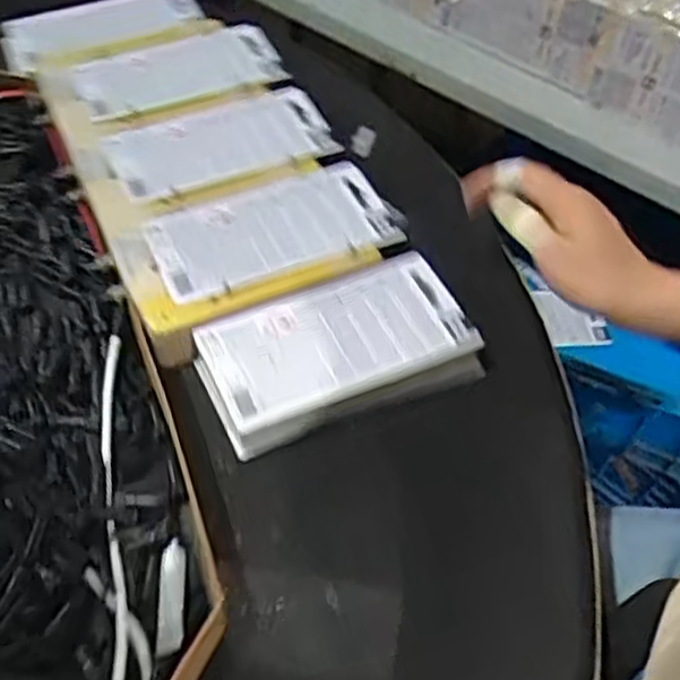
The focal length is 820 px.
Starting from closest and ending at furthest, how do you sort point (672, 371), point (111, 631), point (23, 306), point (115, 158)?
1. point (111, 631)
2. point (23, 306)
3. point (115, 158)
4. point (672, 371)

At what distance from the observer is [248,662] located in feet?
1.414

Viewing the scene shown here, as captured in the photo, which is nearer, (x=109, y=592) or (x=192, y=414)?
(x=109, y=592)

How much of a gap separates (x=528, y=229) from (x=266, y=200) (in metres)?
0.198

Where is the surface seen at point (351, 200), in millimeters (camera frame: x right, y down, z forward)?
(8, -105, 615)

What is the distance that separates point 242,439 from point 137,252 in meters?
0.167

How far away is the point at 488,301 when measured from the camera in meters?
0.583

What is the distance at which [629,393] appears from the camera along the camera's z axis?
31.78 inches

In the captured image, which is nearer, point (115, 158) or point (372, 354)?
point (372, 354)

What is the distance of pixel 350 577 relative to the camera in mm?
467

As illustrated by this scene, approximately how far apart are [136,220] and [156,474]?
205 mm

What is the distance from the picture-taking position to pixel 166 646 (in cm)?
42.4

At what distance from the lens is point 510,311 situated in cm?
57.9

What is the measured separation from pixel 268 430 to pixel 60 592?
0.484 feet

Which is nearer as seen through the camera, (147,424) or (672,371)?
(147,424)

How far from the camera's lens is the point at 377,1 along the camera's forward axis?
83.9cm

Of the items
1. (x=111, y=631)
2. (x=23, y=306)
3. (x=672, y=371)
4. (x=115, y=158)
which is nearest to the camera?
(x=111, y=631)

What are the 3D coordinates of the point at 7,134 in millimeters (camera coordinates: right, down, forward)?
(-295, -183, 711)

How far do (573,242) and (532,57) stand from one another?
1.081 ft

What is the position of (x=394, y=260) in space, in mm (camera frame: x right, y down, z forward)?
(37, -55, 571)

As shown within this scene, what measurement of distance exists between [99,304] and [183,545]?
0.192 m

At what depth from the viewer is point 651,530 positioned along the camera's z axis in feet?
1.888

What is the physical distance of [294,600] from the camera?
448 millimetres
